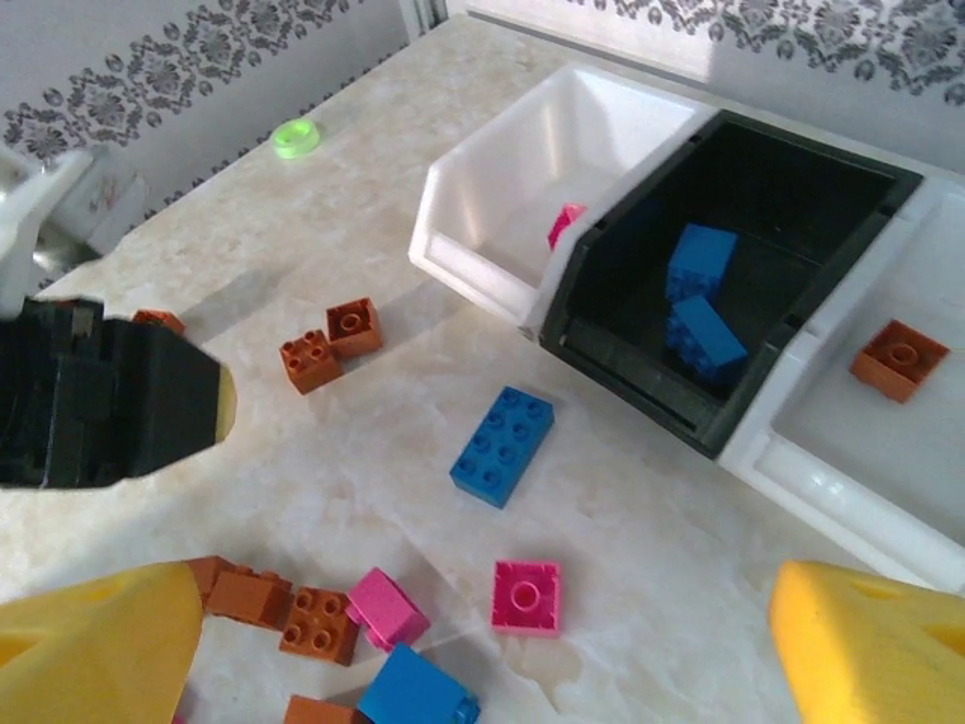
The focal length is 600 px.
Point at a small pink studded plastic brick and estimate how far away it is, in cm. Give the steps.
Position in the image: (380, 604)
Endpoints: (358, 584), (411, 644)
Span in the image = √((411 − 358)² + (644 − 584)²) = 80 px
True span ≈ 3.9 cm
Distance from the camera = focal length × true span / span in the image = 600 × 3.9 / 80 = 29.2 cm
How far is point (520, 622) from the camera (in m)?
0.28
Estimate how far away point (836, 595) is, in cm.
7.8
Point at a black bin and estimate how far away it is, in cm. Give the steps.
Position in the image: (805, 204)
Endpoints: (615, 391), (803, 139)
Span in the image = √((803 − 615)² + (391 − 139)²) = 314 px
True span ≈ 18.2 cm
Distance from the camera = focal length × true span / span in the image = 600 × 18.2 / 314 = 34.8 cm
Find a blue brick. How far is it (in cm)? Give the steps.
Position in the image: (487, 471)
Endpoints: (473, 494), (531, 395)
Span in the image = √((531 − 473)² + (494 − 395)²) = 115 px
True span ≈ 6.5 cm
Distance from the camera = focal length × true span / span in the image = 600 × 6.5 / 115 = 33.9 cm
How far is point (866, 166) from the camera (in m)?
0.32
